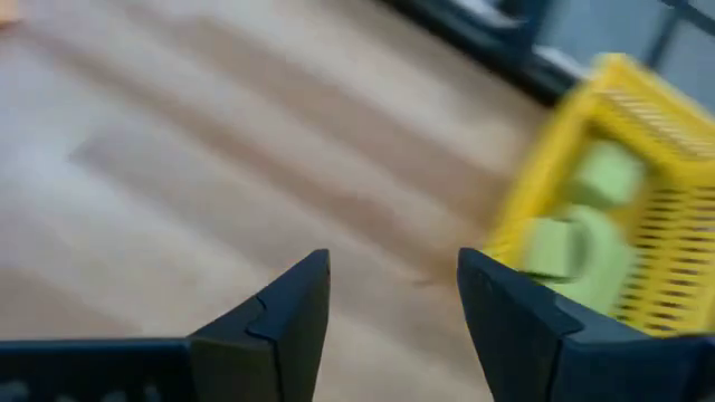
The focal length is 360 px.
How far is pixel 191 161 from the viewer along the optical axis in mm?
210

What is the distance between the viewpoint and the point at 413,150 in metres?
0.234

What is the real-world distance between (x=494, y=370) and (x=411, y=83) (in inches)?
7.73

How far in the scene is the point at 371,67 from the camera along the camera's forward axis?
0.236 m

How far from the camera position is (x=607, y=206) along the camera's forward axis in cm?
21.8

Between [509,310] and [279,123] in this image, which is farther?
[279,123]

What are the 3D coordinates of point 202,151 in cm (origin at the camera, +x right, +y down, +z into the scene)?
(-9.5, -3.0, 21.2)

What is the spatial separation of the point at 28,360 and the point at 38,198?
215 mm

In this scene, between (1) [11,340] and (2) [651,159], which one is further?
(2) [651,159]

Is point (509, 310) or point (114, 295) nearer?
point (509, 310)

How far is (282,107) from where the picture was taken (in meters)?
0.223

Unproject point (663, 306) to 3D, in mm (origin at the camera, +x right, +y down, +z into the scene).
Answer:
(178, 62, 213)

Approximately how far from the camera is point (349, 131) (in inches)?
8.99

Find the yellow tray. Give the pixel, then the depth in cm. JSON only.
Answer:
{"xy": [659, 233], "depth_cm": 23.3}

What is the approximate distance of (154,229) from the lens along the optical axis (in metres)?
0.202

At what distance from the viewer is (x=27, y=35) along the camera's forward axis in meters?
0.204

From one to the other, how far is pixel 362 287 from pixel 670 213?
0.676 feet

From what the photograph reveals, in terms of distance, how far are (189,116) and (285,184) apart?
0.069 meters
